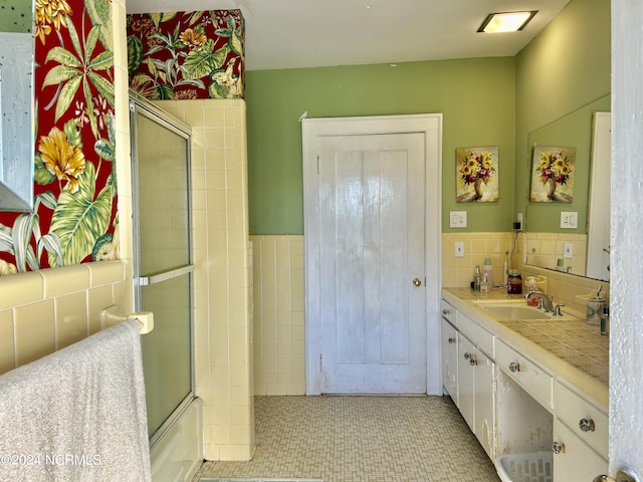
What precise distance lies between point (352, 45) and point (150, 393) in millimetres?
2407

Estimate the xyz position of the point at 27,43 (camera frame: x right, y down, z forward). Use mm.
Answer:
(-563, -378, 729)

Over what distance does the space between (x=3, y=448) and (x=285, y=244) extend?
2.47 metres

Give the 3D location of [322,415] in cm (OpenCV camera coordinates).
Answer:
(0, 121, 265)

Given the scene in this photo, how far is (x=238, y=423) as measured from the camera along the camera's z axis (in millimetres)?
2178

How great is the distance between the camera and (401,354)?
2938mm

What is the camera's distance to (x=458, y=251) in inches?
114

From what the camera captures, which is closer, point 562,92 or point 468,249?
point 562,92

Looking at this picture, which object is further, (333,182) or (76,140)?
(333,182)

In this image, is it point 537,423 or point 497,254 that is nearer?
point 537,423

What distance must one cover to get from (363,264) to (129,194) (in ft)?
6.75

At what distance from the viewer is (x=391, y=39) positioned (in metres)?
2.54

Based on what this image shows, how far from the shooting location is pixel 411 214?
9.47 ft

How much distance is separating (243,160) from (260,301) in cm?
125

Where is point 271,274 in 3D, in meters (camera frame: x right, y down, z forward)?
(-0.39, 0.26, 2.96)

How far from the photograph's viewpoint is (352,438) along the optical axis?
7.71ft

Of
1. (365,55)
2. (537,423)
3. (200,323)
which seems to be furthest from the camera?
(365,55)

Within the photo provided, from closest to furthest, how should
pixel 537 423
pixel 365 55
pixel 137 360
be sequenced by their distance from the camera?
pixel 137 360 → pixel 537 423 → pixel 365 55

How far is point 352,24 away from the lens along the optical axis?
2.34 m

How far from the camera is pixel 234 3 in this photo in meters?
2.10

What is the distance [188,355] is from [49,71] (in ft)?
5.35

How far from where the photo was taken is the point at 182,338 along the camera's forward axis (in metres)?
2.03

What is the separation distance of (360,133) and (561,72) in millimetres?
1300
